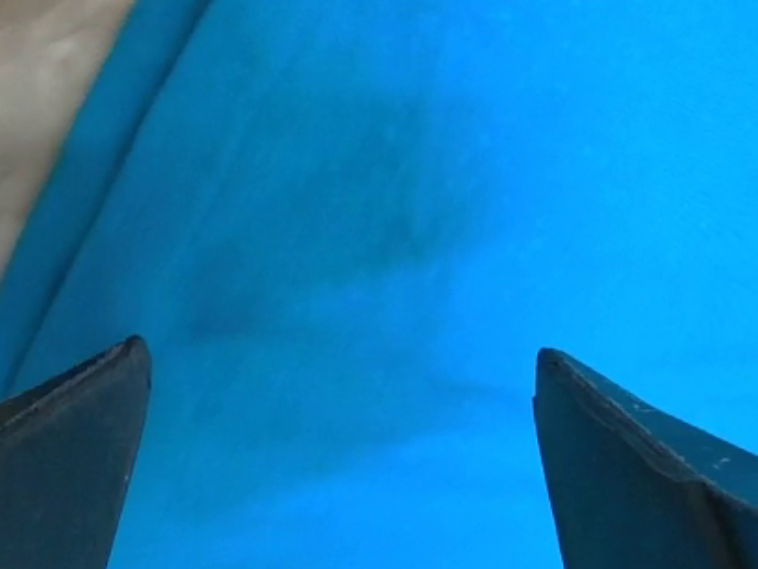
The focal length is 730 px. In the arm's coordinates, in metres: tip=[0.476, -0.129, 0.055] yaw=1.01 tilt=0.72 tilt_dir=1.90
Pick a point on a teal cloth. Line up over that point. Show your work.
Teal cloth: at (451, 102)
Where the gripper would land: (278, 308)
Error right in the picture ≈ 0.046 m
Error up in the picture ≈ 0.047 m
Picture right, in the arm's axes = (cos(yaw), sin(yaw)) = (cos(1.01), sin(1.01)) = (0.532, 0.847)
Picture up, in the arm's axes = (-sin(yaw), cos(yaw)) = (-0.847, 0.532)
Move = error right × picture right + error up × picture up = 0.046 × (0.532, 0.847) + 0.047 × (-0.847, 0.532) = (-0.015, 0.064) m
Goal = tip + move = (0.476, -0.129) + (-0.015, 0.064) = (0.461, -0.065) m
Distance to move = √((-0.015)² + 0.064²) = 0.066 m
Lined up before moving (within 0.02 m)? 0.066 ≥ 0.02, so no
